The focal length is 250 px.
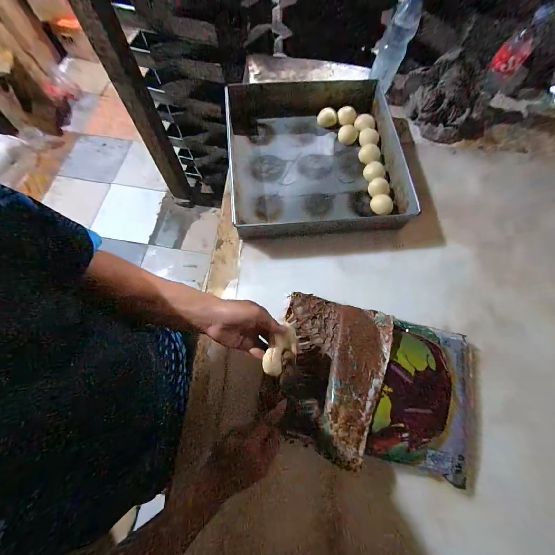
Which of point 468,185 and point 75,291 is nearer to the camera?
point 75,291

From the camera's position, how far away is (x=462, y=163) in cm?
70.0

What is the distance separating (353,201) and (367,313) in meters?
0.30

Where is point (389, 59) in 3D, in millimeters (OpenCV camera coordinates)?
(308, -599, 697)

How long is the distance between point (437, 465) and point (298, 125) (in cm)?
81.2

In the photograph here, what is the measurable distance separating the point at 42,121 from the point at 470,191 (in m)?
2.63

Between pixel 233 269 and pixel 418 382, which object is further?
pixel 233 269

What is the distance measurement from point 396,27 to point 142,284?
0.83 metres

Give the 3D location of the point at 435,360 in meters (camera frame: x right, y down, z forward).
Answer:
(0.289, 0.151, 0.465)

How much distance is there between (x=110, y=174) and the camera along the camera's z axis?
1780mm

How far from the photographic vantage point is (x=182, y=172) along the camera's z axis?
167.7 centimetres

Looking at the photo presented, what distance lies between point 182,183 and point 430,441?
6.001 feet

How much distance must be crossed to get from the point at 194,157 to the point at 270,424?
157.8 centimetres

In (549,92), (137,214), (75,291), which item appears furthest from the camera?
(137,214)

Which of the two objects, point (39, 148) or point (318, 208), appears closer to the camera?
point (318, 208)

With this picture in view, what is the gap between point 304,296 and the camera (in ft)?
1.75

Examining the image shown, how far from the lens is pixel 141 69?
1093 mm

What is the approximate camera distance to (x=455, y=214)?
0.64 metres

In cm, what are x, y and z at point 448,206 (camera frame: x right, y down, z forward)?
(43.9, -18.3, 65.0)

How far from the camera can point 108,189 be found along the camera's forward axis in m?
1.76

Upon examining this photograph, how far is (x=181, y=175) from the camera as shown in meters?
1.69

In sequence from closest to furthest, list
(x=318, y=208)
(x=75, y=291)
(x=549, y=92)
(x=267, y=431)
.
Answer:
(x=75, y=291) < (x=267, y=431) < (x=318, y=208) < (x=549, y=92)

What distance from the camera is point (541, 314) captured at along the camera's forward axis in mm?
537
